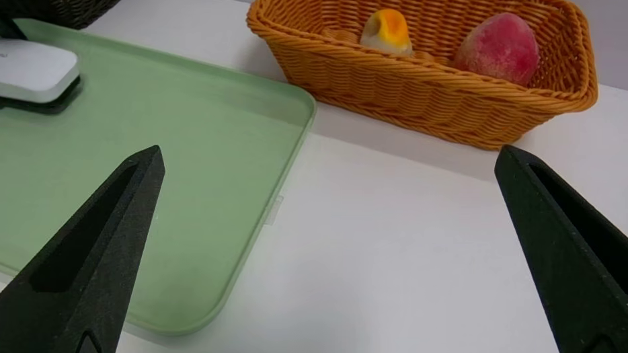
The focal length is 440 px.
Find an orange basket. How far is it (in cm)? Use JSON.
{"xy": [394, 99], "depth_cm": 39.6}
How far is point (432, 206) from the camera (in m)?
0.361
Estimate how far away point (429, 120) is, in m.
0.399
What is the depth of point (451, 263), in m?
0.325
